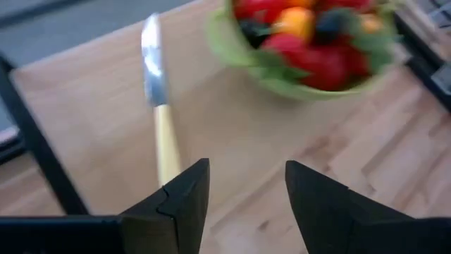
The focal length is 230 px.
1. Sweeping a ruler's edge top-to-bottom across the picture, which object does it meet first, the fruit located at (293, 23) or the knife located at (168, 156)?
the fruit
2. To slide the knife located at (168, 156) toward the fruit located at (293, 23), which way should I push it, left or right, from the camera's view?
right
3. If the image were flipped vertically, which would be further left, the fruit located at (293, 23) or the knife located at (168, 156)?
the knife
